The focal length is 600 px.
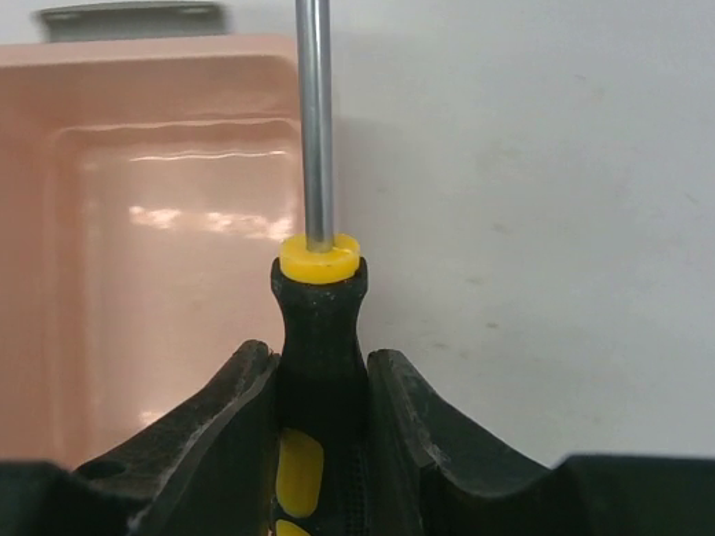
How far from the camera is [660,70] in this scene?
0.452 meters

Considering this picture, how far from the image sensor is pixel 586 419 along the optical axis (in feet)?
1.492

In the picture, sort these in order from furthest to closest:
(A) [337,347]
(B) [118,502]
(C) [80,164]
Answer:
(C) [80,164] > (A) [337,347] > (B) [118,502]

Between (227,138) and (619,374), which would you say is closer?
(227,138)

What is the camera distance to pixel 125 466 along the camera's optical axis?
0.069 m

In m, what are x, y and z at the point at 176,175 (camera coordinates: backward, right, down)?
(-0.429, -0.131, -0.067)

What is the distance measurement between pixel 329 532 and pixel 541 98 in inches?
15.54

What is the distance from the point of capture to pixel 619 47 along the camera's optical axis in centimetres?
45.1

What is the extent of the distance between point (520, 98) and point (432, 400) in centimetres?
39.7

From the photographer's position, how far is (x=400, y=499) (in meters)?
0.078

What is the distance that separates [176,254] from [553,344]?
0.287m

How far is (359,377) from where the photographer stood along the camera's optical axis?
0.128 m

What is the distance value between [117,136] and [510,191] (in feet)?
0.945

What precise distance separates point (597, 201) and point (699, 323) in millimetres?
120

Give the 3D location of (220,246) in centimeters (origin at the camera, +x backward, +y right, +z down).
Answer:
(-43.0, -9.9, -1.5)

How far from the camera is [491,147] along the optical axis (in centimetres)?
44.9

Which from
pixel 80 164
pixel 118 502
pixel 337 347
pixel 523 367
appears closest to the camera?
pixel 118 502

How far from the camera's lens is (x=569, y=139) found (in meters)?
0.451

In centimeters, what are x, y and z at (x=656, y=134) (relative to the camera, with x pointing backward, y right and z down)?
(-45.3, 22.3, -10.0)

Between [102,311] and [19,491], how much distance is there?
1.412ft

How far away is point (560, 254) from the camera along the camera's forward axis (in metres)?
0.452

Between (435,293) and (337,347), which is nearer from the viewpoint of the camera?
(337,347)

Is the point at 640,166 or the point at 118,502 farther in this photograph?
the point at 640,166
